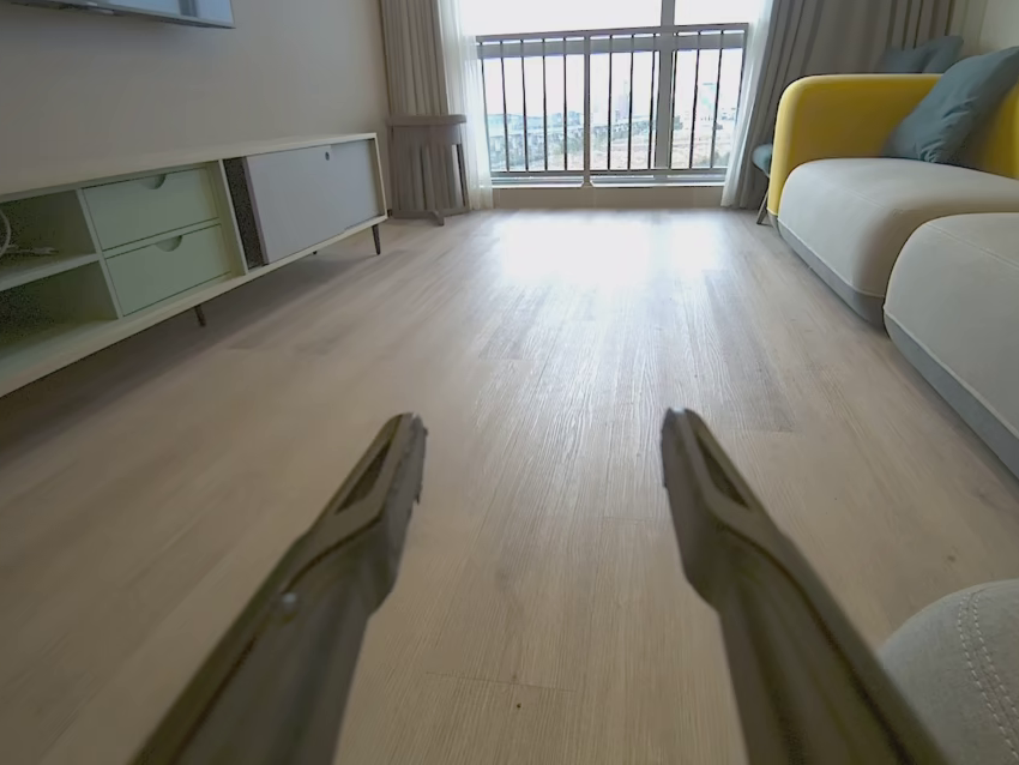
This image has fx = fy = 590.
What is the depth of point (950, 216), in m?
1.279
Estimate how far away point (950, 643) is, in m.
0.317
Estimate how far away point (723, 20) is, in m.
3.403
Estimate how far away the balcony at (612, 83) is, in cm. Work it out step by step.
Physical span ≈ 89.1 cm
Edge pixels: (612, 29), (614, 182)
Span in pixels = √((614 - 612)² + (182 - 29)²) = 153 px
Distance from the camera = focal length × physical span / span in pixels = 590 × 89.1 / 153 = 343.6 cm
